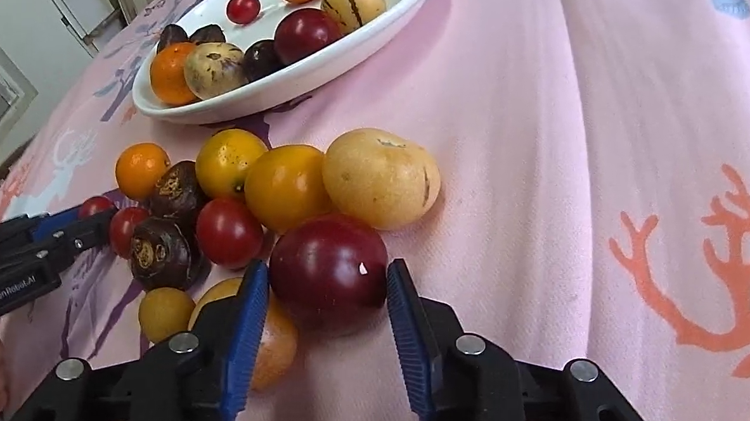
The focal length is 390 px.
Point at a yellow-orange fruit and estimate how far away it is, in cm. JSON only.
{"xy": [286, 188], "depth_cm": 15.0}
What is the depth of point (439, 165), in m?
0.160
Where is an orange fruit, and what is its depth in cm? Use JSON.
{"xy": [279, 340], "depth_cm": 12.2}
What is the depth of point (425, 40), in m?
0.222
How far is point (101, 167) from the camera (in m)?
0.299
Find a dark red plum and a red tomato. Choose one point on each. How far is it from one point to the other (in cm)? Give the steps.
Dark red plum: at (330, 267), depth ≈ 11.4 cm
Red tomato: at (229, 232), depth ≈ 15.6 cm
Difference in the image plane ≈ 4.2 cm
Depth difference = 15.6 - 11.4 = 4.2 cm
Distance = sqrt(difference in the image plane^2 + depth difference^2) = sqrt(4.2^2 + 4.2^2) = 5.9 cm
